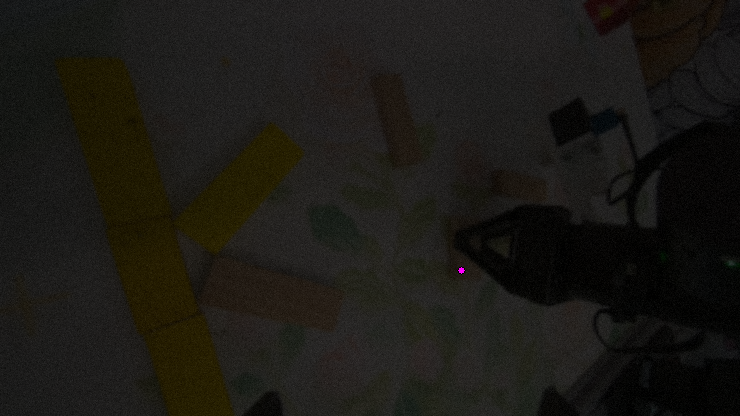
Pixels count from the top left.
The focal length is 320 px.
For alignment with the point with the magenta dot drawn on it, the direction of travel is right.
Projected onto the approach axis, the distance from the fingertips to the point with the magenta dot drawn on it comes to 19.6cm.
